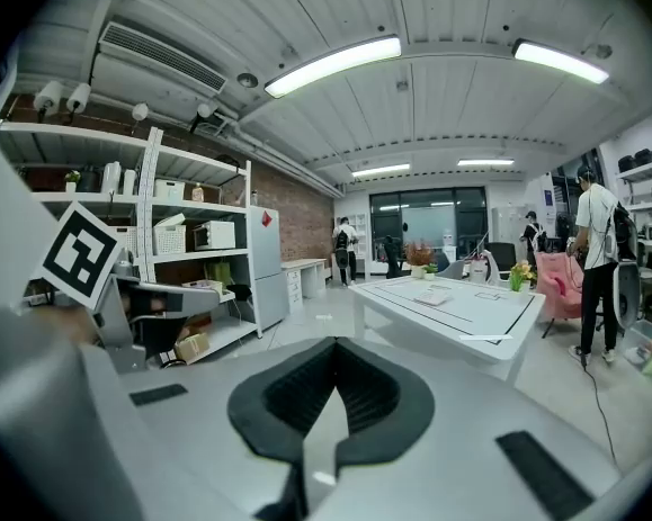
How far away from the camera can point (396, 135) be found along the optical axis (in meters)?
2.34

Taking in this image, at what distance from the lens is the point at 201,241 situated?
159.9 cm

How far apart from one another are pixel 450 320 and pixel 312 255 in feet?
12.21

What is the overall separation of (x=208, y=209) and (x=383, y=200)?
4262mm

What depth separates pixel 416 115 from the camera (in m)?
1.77

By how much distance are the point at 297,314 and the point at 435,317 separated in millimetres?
2216

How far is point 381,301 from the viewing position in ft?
2.18

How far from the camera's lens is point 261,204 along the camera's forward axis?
266.4 centimetres

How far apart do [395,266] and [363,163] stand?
8.068ft

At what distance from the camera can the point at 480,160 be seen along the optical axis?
2.09 metres

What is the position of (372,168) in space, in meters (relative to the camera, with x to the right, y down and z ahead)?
(0.895, -1.830, 3.031)

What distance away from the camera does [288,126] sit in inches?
85.15

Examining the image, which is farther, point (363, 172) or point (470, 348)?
point (363, 172)

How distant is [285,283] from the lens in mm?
2392

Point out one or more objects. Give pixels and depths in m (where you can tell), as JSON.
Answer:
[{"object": "white table", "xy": [480, 317], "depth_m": 0.392}, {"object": "pink chair", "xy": [559, 284]}]

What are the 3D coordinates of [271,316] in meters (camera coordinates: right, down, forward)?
(-0.676, 0.700, 2.037)

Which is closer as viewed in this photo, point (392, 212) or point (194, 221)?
point (194, 221)

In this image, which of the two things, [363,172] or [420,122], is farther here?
[363,172]
